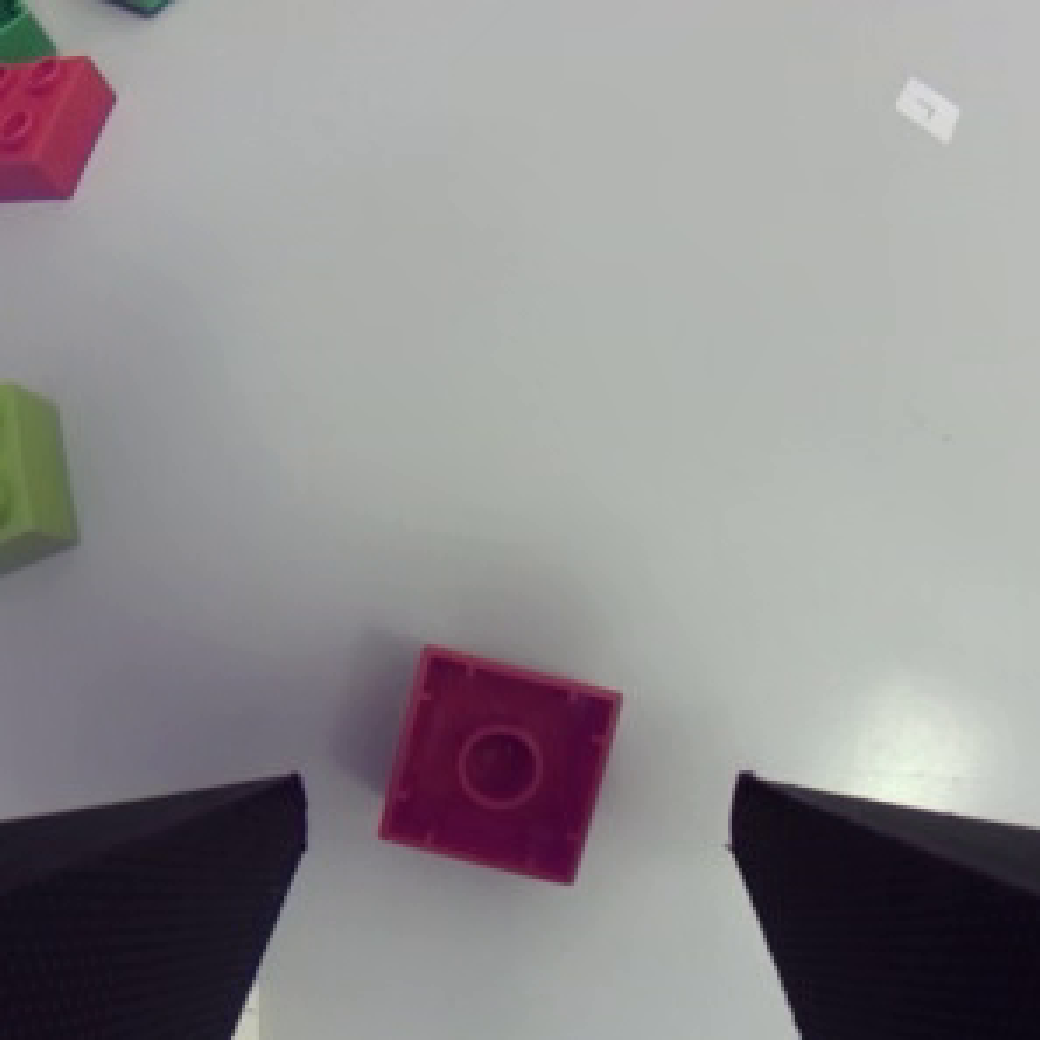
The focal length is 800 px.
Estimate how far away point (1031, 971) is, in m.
0.05
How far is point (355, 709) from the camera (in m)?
0.14
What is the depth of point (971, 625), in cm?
14.6
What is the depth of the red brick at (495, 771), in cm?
13.2
